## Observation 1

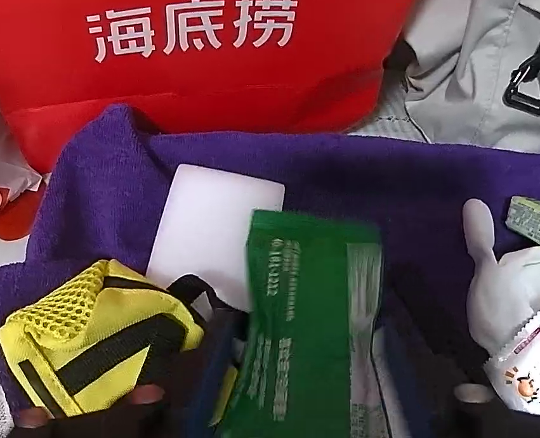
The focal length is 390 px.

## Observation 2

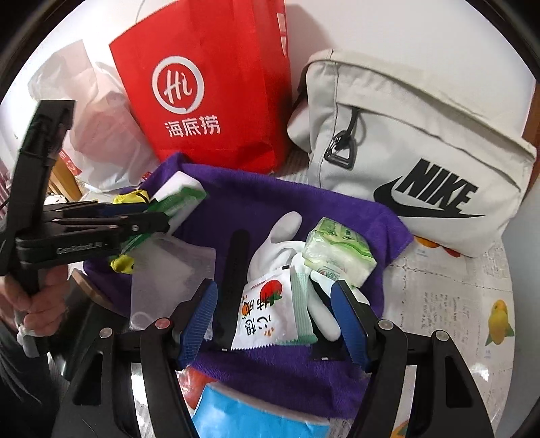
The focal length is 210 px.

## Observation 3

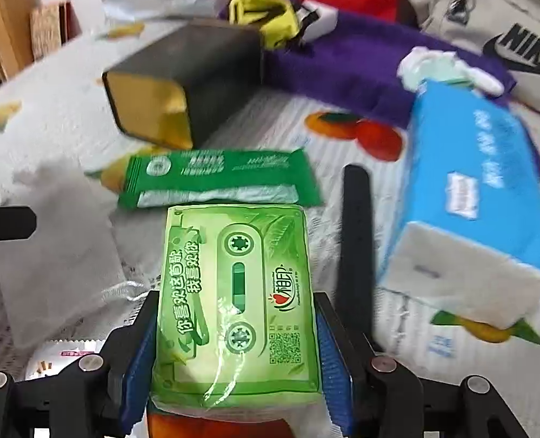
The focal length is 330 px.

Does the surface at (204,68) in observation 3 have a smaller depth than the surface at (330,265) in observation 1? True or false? False.
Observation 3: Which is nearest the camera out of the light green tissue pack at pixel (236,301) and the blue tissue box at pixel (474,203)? The light green tissue pack.
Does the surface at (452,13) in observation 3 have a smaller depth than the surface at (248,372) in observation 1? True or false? False.
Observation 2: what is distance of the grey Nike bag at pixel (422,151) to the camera Approx. 0.150 meters.
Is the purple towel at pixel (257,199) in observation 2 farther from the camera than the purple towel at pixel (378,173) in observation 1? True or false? True.
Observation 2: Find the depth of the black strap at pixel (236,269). Approx. 0.211 meters.
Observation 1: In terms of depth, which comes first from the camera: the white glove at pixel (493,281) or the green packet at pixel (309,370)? The green packet.
